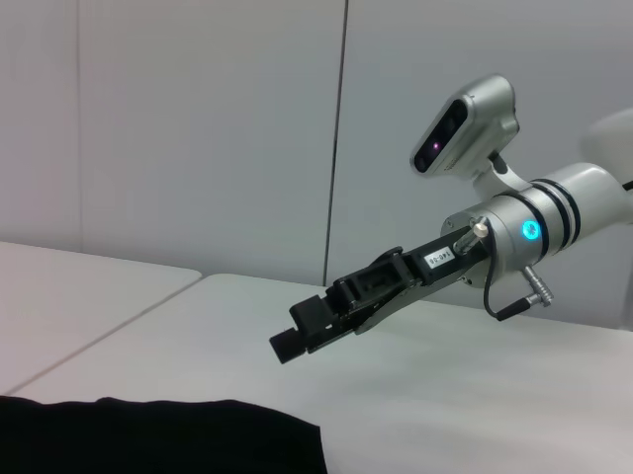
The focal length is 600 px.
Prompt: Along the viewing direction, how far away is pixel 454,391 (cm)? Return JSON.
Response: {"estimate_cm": 53.1}

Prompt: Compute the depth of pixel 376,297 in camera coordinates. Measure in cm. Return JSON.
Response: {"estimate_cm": 38.9}

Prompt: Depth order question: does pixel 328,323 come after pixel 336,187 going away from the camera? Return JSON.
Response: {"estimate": false}

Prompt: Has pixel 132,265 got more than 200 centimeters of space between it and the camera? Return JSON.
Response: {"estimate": false}

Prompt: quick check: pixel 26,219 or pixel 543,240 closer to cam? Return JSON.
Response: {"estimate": "pixel 543,240"}

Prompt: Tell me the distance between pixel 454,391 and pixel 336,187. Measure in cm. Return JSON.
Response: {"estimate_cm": 33.4}

